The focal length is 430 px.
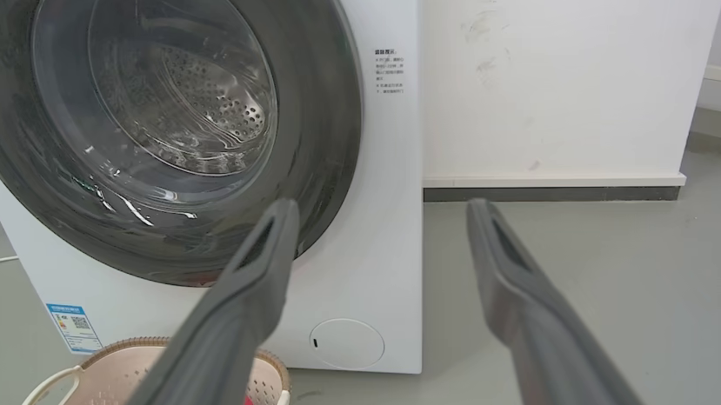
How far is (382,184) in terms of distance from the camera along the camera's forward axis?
20.06 inches

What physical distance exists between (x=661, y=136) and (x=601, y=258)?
372 mm

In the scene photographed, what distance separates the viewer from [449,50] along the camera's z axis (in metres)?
0.996

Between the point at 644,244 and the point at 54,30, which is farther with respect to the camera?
the point at 644,244

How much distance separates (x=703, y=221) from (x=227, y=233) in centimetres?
110.7

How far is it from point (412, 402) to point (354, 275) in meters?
0.242

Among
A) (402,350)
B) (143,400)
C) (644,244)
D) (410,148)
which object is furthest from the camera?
(644,244)

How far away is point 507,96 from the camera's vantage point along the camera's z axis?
1028 millimetres

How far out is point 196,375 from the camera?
0.069 metres

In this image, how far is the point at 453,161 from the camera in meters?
1.131

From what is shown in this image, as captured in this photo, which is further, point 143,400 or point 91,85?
point 91,85

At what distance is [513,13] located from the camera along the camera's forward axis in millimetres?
934

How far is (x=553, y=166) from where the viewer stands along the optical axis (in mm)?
1097

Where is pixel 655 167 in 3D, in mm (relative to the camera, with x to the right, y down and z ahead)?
(751, -90, 1059)

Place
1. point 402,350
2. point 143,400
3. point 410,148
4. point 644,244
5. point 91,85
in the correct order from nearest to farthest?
point 143,400
point 410,148
point 91,85
point 402,350
point 644,244

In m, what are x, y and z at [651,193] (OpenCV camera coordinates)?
(0.766, -0.024, 1.096)

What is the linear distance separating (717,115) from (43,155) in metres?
1.830

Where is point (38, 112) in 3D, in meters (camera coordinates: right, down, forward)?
(-0.392, -0.110, 0.523)

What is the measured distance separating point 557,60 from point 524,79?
8.1 centimetres

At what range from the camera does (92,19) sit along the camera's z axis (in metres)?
0.502

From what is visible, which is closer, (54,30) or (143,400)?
(143,400)

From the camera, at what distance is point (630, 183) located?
1082mm

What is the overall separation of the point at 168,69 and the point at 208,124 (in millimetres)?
80
